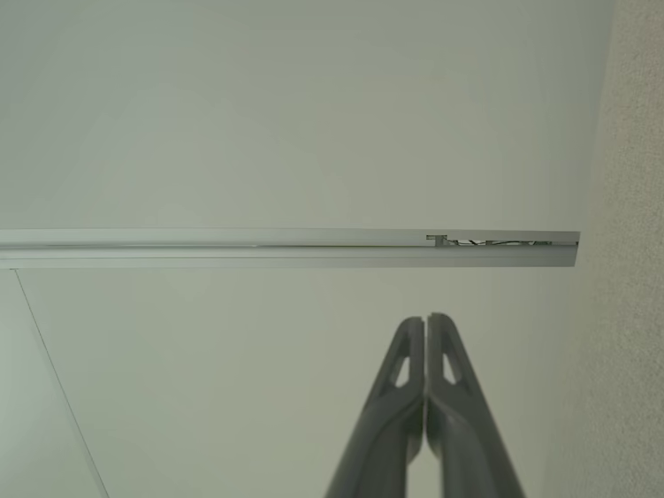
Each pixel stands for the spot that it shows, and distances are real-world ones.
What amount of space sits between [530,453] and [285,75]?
0.832 meters

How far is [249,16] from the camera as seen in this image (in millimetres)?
686

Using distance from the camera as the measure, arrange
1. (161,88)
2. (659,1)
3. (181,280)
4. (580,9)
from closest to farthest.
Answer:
(659,1)
(580,9)
(161,88)
(181,280)

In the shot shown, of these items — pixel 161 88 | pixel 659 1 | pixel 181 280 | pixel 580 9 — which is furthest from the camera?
pixel 181 280

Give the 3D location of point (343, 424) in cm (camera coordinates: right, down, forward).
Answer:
(2.1, 35.3, 86.4)

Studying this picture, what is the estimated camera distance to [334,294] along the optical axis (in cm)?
80.2

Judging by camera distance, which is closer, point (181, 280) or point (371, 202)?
point (371, 202)

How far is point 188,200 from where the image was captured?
2.623 ft

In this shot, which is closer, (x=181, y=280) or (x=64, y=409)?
(x=181, y=280)

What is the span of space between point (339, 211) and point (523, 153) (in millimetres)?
313

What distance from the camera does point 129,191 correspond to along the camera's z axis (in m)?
0.817

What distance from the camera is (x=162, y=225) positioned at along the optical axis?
0.826 meters

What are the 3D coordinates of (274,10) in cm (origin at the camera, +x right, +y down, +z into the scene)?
(-7.8, -33.9, 67.5)

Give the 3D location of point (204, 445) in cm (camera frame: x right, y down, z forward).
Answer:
(-27.1, 42.4, 97.0)

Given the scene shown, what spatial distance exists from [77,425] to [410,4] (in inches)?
41.22

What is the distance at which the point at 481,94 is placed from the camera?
0.645 meters

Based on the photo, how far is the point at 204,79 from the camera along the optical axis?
728 millimetres

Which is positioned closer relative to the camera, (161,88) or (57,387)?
(161,88)

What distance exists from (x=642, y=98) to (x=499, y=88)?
413 mm

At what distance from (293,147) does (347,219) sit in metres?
0.142

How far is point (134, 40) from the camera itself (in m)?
0.732

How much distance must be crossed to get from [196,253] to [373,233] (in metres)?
0.315

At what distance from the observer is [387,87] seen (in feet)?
2.204
